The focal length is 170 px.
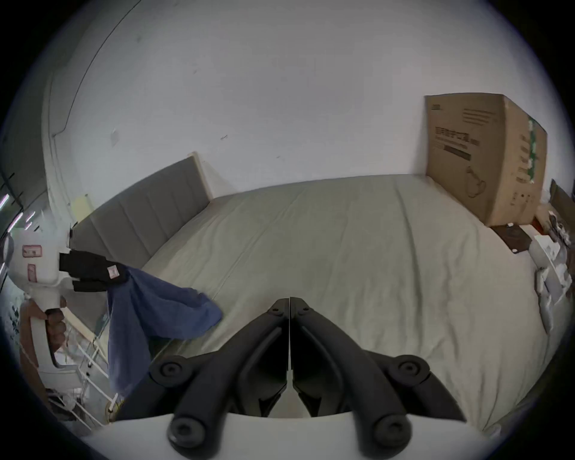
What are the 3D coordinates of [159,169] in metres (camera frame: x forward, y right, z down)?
(1.147, -1.110, -0.528)

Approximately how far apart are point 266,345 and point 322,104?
101.7 cm

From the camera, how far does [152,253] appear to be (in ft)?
2.244

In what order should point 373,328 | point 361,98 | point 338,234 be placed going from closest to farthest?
point 373,328 → point 338,234 → point 361,98

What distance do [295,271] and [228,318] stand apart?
202 mm

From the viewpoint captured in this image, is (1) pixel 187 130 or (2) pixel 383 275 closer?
(2) pixel 383 275

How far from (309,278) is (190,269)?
0.409 metres

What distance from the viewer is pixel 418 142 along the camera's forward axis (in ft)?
2.372

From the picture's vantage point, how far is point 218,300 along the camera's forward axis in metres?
0.391

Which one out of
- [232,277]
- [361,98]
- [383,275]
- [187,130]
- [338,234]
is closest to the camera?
[383,275]

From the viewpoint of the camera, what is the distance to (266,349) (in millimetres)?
64

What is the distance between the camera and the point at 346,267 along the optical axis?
1.302ft

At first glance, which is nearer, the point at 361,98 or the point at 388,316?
the point at 388,316

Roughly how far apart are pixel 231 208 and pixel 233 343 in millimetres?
915

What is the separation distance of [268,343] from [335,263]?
0.376 metres

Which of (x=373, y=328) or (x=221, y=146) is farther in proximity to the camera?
(x=221, y=146)

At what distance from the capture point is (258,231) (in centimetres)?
63.1

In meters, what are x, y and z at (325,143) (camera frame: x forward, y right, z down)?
(0.870, 0.214, -0.489)

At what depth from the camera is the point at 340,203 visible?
682 mm

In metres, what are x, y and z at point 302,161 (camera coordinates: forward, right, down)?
(0.956, 0.086, -0.408)

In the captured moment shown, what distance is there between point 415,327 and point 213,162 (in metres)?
1.301

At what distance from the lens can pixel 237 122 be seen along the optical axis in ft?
2.872

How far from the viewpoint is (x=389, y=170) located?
86.5cm
